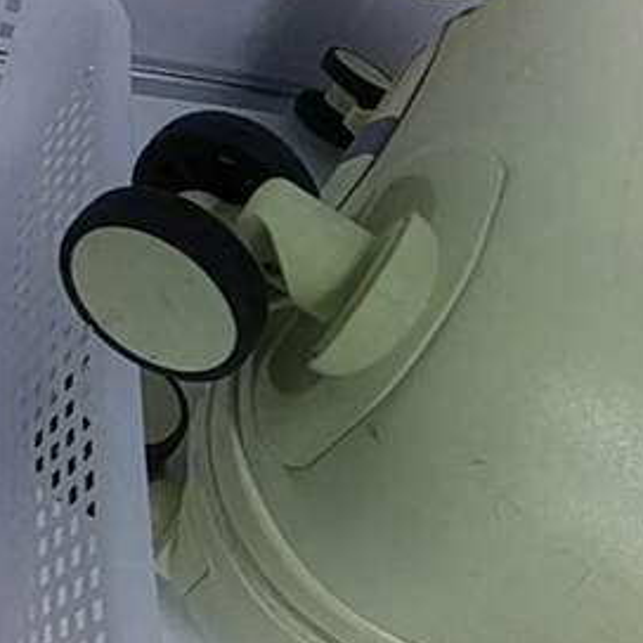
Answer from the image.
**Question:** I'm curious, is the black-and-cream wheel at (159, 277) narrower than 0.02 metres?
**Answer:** No

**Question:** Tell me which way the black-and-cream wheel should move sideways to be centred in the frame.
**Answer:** Right

